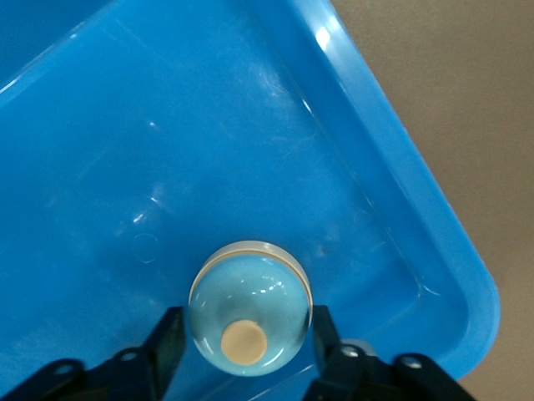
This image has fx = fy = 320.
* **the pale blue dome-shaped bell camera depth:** 13.8 centimetres
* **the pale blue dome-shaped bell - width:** 5.9 centimetres
